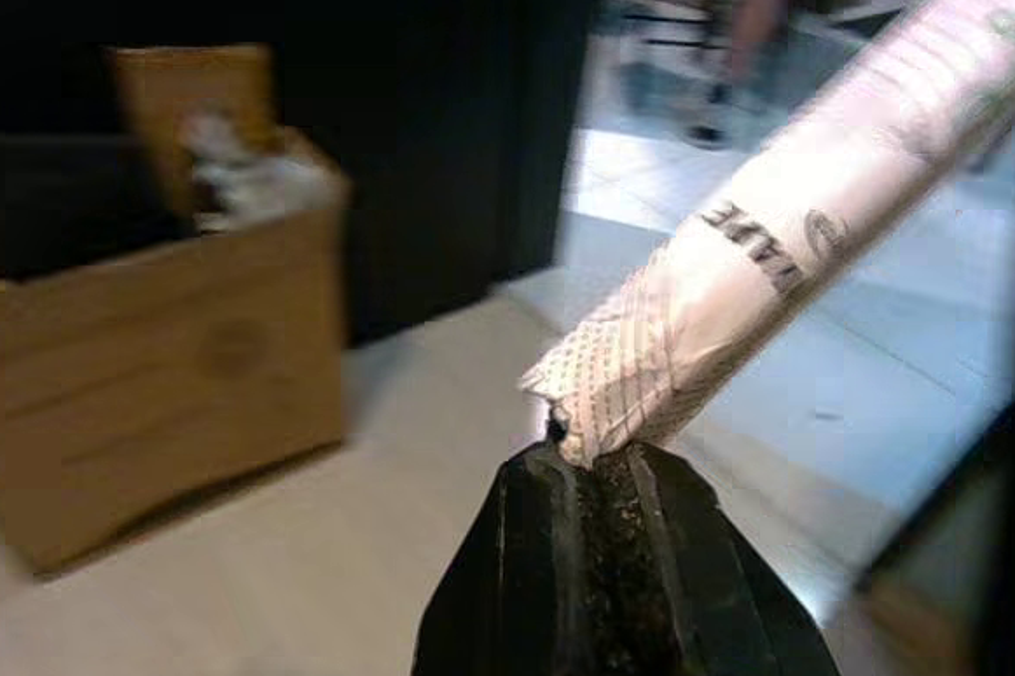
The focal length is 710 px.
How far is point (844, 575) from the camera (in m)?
0.928
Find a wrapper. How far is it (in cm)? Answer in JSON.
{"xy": [804, 213], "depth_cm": 9.3}
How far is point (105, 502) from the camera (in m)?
0.803
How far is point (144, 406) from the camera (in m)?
0.763
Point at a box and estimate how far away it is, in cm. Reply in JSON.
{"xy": [142, 371], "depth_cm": 74.6}
